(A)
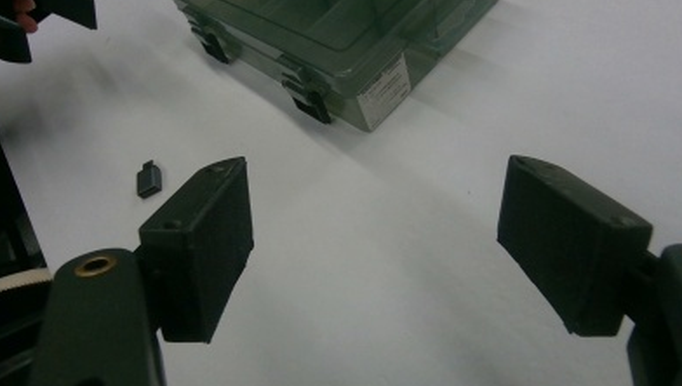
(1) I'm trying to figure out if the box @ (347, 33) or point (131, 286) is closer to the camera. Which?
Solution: point (131, 286)
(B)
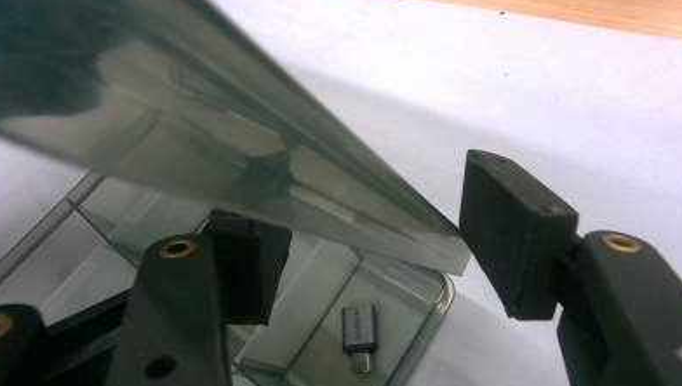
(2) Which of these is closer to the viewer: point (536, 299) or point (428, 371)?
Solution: point (536, 299)
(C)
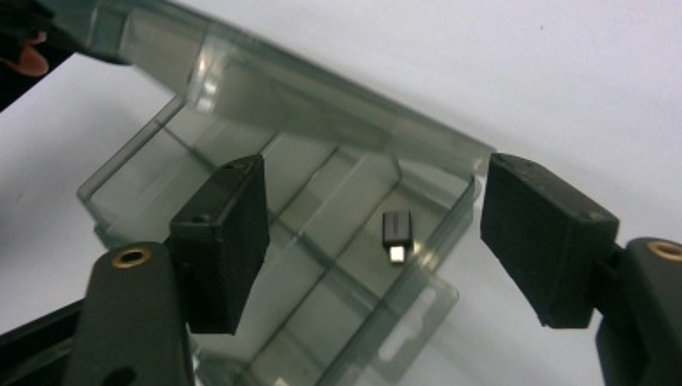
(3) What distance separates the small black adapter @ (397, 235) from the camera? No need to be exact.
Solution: ~19 cm
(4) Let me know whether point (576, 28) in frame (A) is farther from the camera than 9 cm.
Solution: yes
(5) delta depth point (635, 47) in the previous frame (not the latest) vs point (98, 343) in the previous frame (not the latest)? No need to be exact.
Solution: ~13 cm
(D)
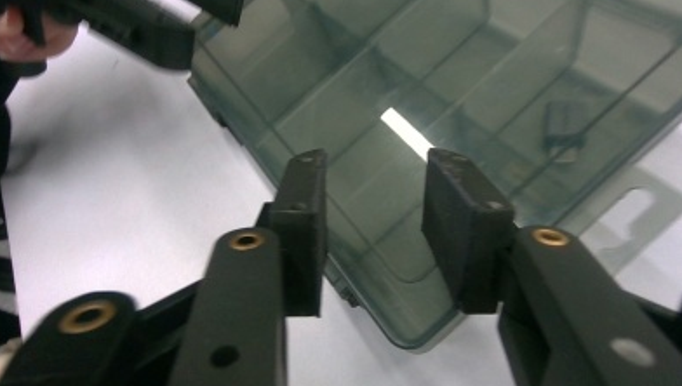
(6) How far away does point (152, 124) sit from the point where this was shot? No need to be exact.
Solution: ~26 cm
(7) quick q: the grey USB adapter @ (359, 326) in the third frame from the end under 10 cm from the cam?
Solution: no
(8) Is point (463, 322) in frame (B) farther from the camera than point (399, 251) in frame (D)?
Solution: yes
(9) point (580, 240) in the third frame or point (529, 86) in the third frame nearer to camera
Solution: point (580, 240) in the third frame
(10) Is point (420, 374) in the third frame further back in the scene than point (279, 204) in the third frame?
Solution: no
